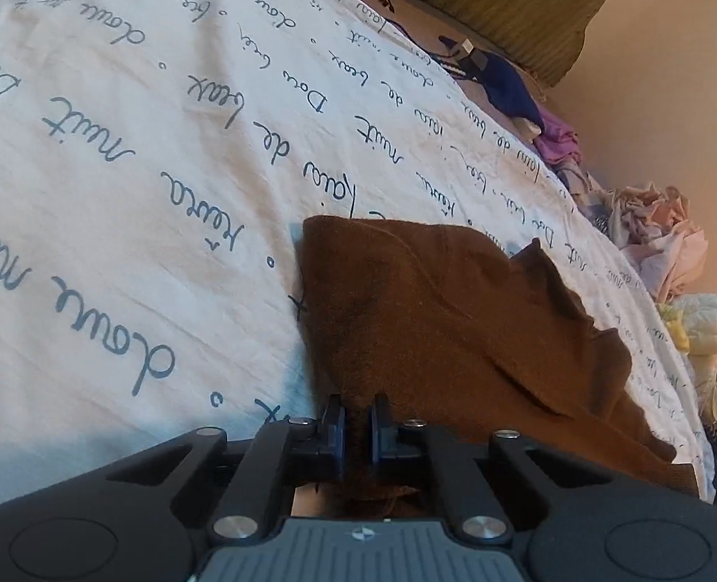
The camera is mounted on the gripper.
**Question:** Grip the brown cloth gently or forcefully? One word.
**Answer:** Gently

**Question:** What's the z-distance of the white bedsheet at (84, 164) from the camera? No need to be exact.
**Answer:** The white bedsheet at (84, 164) sits about 13cm away.

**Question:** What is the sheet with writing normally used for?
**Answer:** Covering a bed

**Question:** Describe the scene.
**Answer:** A black gripper is over a piece of brown fabric lying on a white sheet printed with dark cursive words. More cloth in blue, purple and pale pink is piled along the far edge, near a plain wall.

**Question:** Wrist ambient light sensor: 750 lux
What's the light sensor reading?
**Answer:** The light sensor reads 750 lux.

